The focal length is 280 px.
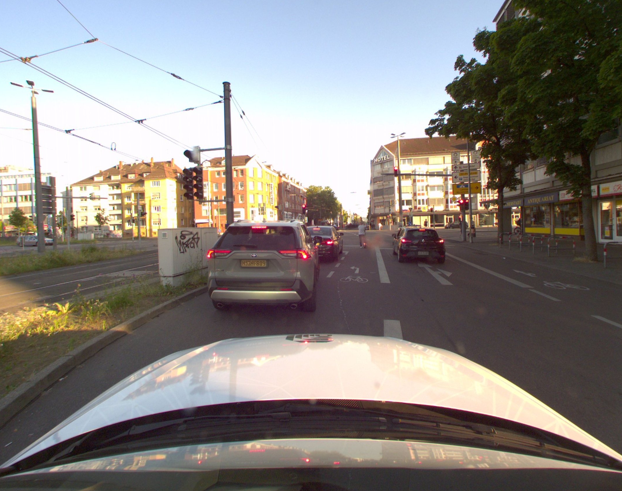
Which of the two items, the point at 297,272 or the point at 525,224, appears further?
the point at 525,224

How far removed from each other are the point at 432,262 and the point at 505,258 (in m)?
3.81

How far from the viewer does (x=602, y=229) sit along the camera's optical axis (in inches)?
596

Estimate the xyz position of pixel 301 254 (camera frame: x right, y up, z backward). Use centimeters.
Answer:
(-16, -14, -454)

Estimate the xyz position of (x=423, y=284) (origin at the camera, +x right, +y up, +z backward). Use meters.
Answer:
(2.86, -0.97, -7.33)

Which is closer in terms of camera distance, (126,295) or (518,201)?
(126,295)

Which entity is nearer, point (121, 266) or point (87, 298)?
point (87, 298)

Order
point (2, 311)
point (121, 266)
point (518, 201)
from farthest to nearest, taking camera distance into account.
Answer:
1. point (518, 201)
2. point (121, 266)
3. point (2, 311)

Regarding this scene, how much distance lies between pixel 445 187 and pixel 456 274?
200 ft

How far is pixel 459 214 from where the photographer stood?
6737 cm

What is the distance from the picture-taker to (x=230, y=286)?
4.44 metres

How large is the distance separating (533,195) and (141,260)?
23.4 m

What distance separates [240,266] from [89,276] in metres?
8.23

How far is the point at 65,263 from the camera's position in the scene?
1241 centimetres

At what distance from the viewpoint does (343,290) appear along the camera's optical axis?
22.3ft

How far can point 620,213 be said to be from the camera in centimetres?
1498

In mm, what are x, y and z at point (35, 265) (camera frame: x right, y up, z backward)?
(-11362, -783, -11498)

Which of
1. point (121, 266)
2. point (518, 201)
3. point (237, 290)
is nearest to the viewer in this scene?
point (237, 290)

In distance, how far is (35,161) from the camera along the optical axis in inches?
932

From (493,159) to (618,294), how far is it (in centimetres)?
1309

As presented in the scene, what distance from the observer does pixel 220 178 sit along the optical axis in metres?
69.8

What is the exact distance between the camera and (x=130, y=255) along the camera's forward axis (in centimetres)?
1740

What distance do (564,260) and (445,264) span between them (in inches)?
158
